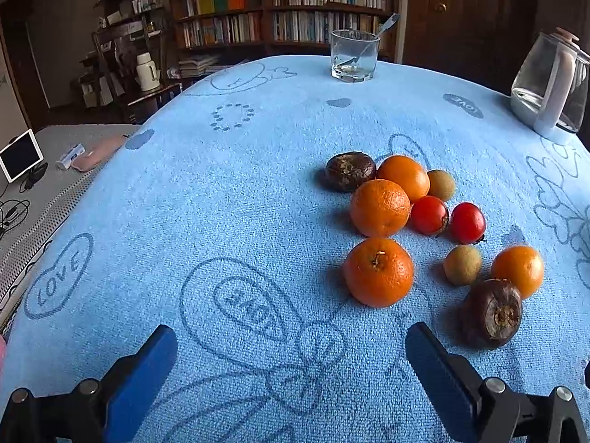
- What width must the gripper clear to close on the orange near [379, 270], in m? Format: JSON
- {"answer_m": 0.036}
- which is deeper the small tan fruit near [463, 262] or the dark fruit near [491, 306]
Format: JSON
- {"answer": "small tan fruit"}
